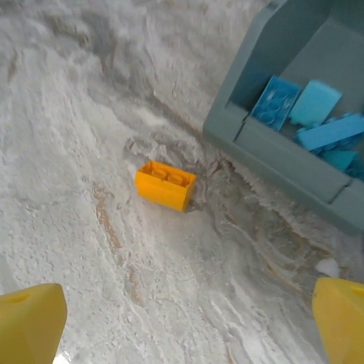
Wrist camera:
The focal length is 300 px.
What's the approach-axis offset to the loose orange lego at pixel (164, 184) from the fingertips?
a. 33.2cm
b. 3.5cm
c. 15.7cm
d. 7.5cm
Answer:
c.
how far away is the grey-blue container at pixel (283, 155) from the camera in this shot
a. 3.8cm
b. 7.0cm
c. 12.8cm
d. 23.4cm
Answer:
d.
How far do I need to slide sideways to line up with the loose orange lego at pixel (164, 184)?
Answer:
left 1.8cm
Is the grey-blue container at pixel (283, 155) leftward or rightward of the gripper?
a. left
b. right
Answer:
b.
